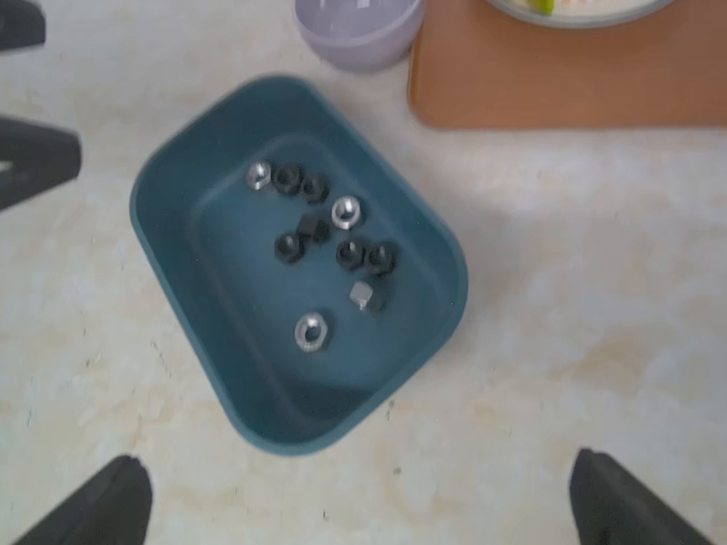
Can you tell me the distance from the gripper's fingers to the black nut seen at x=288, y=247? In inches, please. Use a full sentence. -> Measured at the fingertips, my distance to the black nut seen at x=288, y=247 is 10.3 in.
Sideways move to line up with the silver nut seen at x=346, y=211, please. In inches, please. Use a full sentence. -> The sideways correction needed to align the end effector with the silver nut seen at x=346, y=211 is 0.6 in left.
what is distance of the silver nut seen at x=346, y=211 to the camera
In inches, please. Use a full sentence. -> In this image, the depth of the silver nut seen at x=346, y=211 is roughly 14.0 in.
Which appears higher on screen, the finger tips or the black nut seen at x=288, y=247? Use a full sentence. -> In the camera image, the black nut seen at x=288, y=247 appears higher than the finger tips.
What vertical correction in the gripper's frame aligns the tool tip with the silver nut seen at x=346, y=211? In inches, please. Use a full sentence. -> In the gripper's own frame, the vertical correction needed to align with the silver nut seen at x=346, y=211 is 2.9 in down.
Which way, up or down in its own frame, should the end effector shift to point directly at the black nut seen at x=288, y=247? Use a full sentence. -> For pointing at the black nut seen at x=288, y=247, the required vertical shift in the gripper's own frame is down.
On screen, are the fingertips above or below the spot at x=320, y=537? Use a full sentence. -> The fingertips appear above the spot at x=320, y=537 in the photo.
